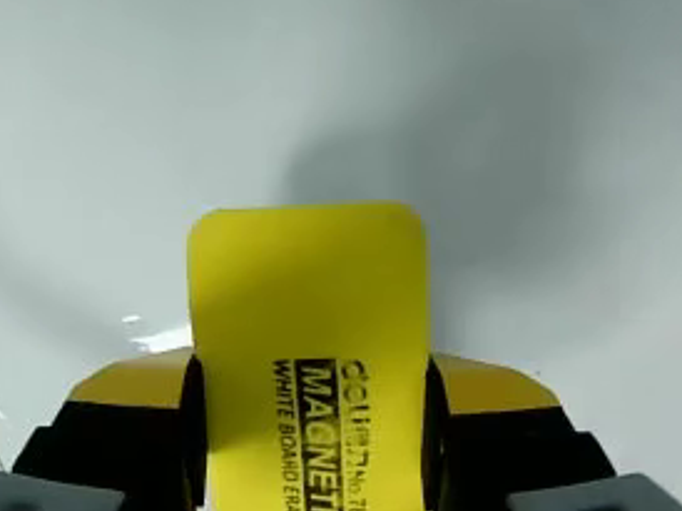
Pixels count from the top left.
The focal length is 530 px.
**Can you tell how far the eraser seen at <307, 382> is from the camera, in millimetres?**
100 millimetres or so.

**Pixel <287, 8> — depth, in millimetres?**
About 164 millimetres from the camera.

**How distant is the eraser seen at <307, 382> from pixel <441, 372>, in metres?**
approx 0.026 metres

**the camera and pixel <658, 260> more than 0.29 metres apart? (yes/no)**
no

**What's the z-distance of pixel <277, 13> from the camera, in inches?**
I'd estimate 6.5 inches.

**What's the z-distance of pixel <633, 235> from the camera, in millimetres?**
It's roughly 172 millimetres from the lens.

